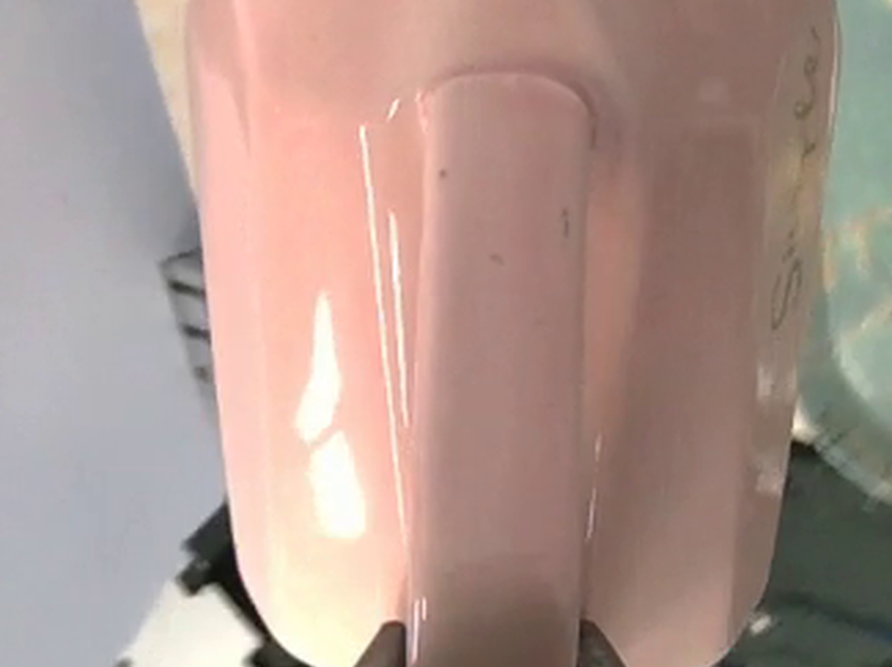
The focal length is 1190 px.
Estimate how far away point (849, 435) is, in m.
0.379
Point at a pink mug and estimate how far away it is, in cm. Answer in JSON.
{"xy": [517, 6], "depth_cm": 11.7}
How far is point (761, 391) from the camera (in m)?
0.150
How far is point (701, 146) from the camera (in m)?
0.128
